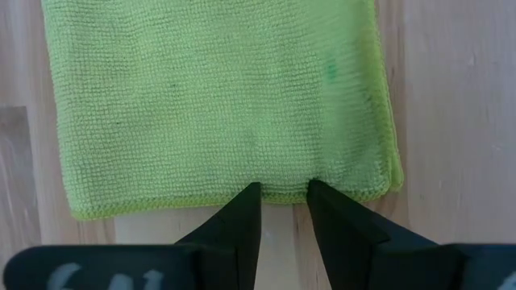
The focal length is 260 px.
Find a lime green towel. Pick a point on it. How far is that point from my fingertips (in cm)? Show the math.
Where the fingertips would meet: pixel (284, 193), depth ≈ 11.0 cm
Lime green towel: pixel (221, 93), depth ≈ 10.7 cm
Ahead = object depth - fingertip depth = 10.7 - 11.0 = -0.3 cm
Right of the fingertips ≈ -2.6 cm
Down from the fingertips ≈ -4.1 cm
Total distance = sqrt(ahead^2 + right^2 + down^2) = sqrt((-0.3)^2 + (-2.6)^2 + (-4.1)^2) = 4.9 cm
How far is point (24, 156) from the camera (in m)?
0.125
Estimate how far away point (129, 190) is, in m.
0.110
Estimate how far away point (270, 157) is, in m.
0.105
